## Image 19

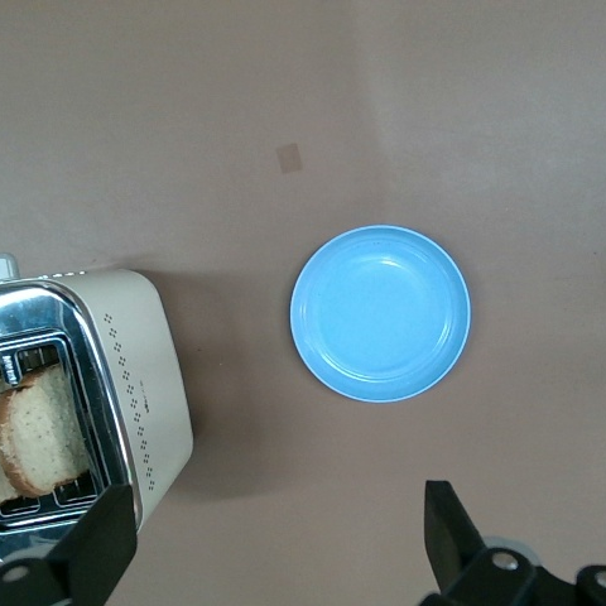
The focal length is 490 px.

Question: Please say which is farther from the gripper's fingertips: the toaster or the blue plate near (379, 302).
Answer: blue plate

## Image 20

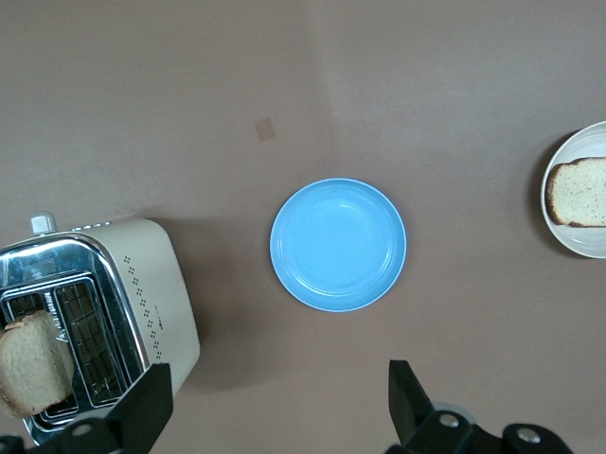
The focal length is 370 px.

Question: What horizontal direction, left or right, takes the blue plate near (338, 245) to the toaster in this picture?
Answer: left

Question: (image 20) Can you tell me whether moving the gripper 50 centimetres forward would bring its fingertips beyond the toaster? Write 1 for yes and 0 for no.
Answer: 1

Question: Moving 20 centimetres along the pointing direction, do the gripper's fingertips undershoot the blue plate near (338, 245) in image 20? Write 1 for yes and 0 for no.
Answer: 1

